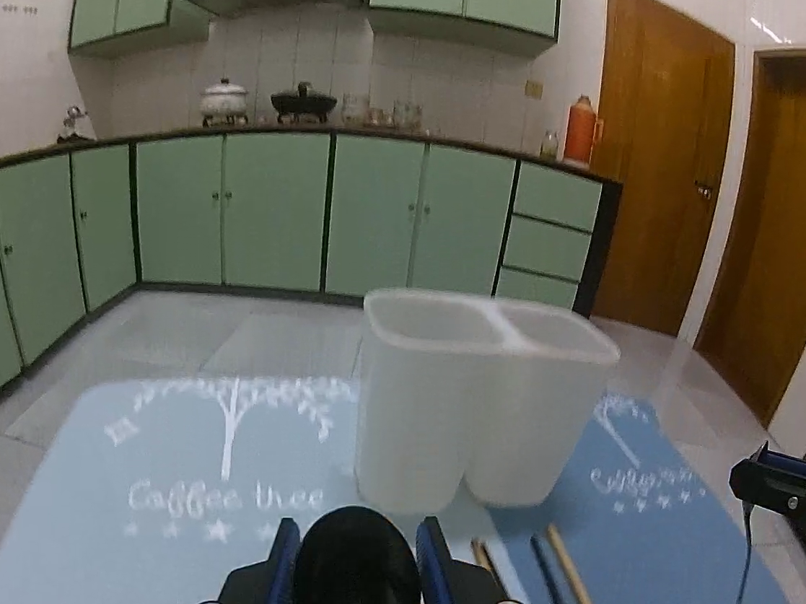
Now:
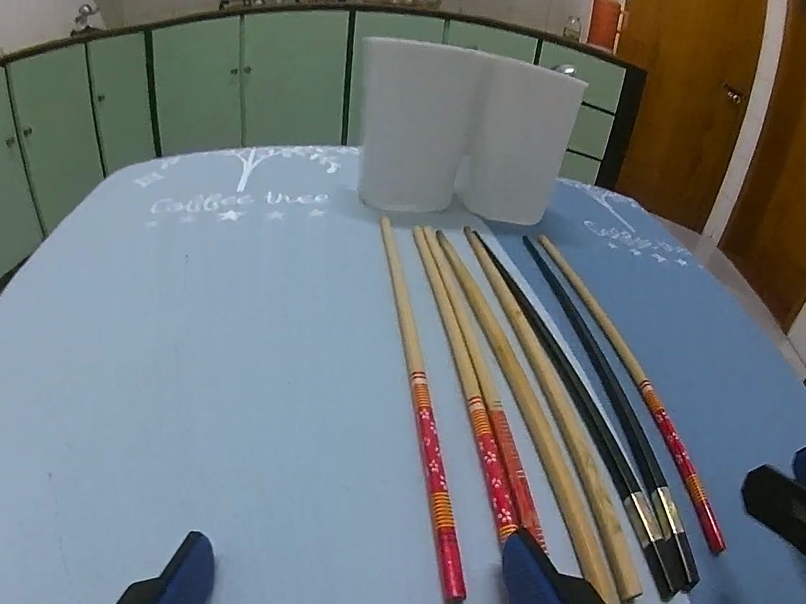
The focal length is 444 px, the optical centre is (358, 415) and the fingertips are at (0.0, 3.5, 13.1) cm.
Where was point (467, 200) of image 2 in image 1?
[473, 484]
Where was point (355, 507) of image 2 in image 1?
out of view
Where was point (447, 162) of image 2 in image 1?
[457, 463]
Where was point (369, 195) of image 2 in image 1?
[369, 498]
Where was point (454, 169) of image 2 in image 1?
[463, 466]
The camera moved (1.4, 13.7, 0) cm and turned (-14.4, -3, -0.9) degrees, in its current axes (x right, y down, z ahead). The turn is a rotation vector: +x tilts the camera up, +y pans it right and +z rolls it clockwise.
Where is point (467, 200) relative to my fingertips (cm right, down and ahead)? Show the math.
Same point in image 1: (473, 484)
Lens distortion: too large to triangulate
Estimated depth ~ 29.7 cm
Right of the camera ~ 8.2 cm
Down from the camera ~ -16.0 cm
Offset = (right, down, depth) - fingertips = (8.2, -16.0, 29.7) - (0.0, 3.5, 13.1) = (8.2, -19.5, 16.6) cm
Between the fingers? no
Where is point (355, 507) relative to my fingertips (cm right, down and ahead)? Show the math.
Same point in image 1: out of view, so can't triangulate
Estimated depth ~ 13.7 cm
Right of the camera = (x - centre x) * depth / focal length = (355 - 358) * 13.7 / 444 = -0.1 cm
Down from the camera = (y - centre y) * depth / focal length = (507 - 415) * 13.7 / 444 = 2.8 cm
Offset = (right, down, depth) - fingertips = (-0.1, 2.8, 13.7) - (0.0, 3.5, 13.1) = (-0.1, -0.7, 0.6) cm
Between the fingers? maybe
